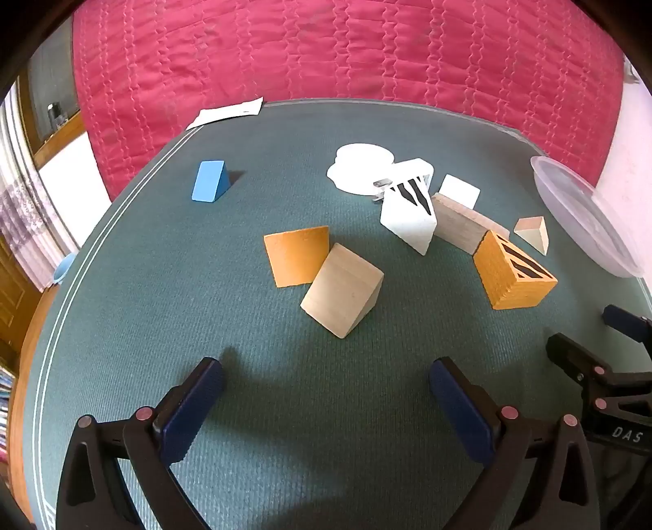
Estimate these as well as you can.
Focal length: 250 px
From this vantage point, how far off is the point at <342, 80>?
(A) 39 centimeters
(B) 18 centimeters
Answer:
A
For my depth test, please say which of the point at <171, 341> and the point at <446, 145> is the farther object.
(A) the point at <446, 145>
(B) the point at <171, 341>
Answer:
A
Could you estimate how far the point at <490, 187> is from the camera?
(A) 11 centimeters
(B) 21 centimeters
(C) 5 centimeters
Answer:
B
Is the point at <332, 392> further away from the camera than the point at <416, 285>?
(A) No
(B) Yes
Answer:
A
How far away from the viewer does the point at <176, 127> sit?
(A) 43 centimeters
(B) 62 centimeters
Answer:
A
Using depth, how far is the point at <416, 285> from the point at <332, 392>?
(A) 12 centimeters
(B) 8 centimeters
Answer:
B
